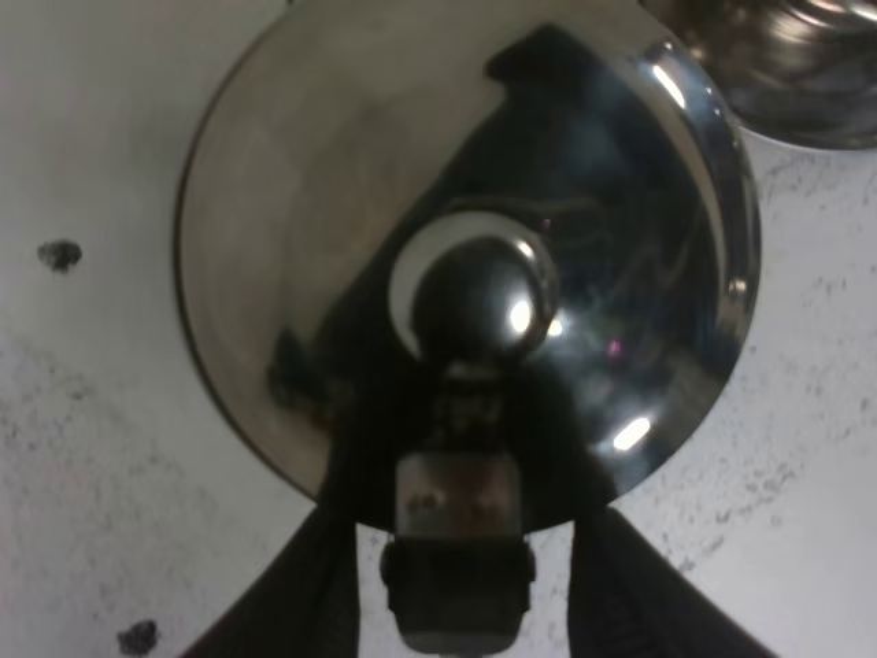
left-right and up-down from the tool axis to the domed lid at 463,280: 0.1 in left, 1.7 in up
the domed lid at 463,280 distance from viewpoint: 3.8 in
